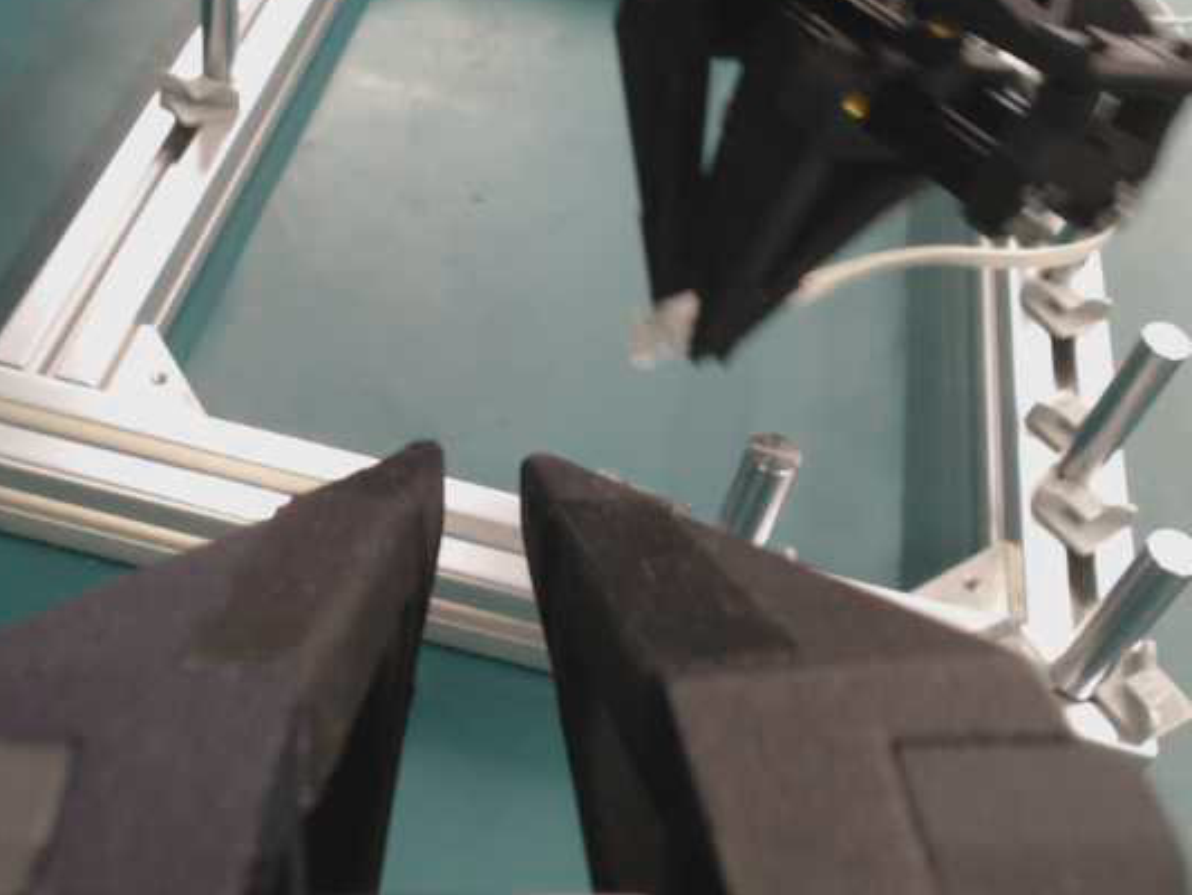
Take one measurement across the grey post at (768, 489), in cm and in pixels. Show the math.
Real size ≈ 1.2 cm
Opposite edges: (735, 477), (787, 497)
Apparent size = √((787 − 735)² + (497 − 477)²) = 56 px
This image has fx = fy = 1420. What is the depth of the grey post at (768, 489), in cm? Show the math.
Depth = focal length × real size ÷ apparent size = 1420 × 1.2 ÷ 56 = 30.4 cm
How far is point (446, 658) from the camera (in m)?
0.358
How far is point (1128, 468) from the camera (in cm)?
43.3
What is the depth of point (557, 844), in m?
0.328
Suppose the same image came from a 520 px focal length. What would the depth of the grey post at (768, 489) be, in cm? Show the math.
Depth = focal length × real size ÷ apparent size = 520 × 1.2 ÷ 56 = 11.1 cm
